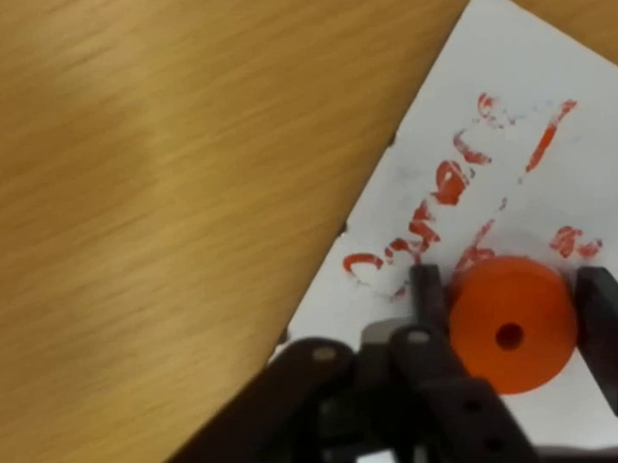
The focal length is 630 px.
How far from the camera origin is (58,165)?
177 millimetres

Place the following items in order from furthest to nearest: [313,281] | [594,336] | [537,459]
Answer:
[313,281] → [594,336] → [537,459]

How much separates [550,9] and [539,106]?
2.5 cm

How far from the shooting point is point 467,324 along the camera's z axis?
15.8cm

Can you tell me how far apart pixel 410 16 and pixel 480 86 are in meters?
0.025

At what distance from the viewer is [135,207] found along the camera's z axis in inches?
7.03

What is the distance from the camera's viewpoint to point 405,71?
160 mm

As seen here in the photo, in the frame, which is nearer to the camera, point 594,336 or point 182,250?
point 594,336

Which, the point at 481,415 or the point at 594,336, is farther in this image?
the point at 594,336

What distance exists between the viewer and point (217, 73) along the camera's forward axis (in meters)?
0.166

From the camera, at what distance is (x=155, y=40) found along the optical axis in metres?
0.165

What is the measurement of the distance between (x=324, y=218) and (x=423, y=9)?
0.060 m

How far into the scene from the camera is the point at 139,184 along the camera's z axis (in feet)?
0.579

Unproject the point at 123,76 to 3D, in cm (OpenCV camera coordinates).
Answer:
(-4.6, -4.0, 16.8)

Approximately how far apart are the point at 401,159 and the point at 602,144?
5.2 cm

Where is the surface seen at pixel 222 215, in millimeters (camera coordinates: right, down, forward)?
(-23, -5, 177)

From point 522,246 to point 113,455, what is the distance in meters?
0.137

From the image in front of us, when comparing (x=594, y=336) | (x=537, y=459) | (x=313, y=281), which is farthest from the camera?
(x=313, y=281)

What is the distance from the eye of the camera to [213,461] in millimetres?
94

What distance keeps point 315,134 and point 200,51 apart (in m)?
0.035

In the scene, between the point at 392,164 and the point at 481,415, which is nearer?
the point at 481,415

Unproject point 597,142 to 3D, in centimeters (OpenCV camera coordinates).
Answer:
(7.4, -2.3, 15.3)

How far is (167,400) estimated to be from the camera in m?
0.195
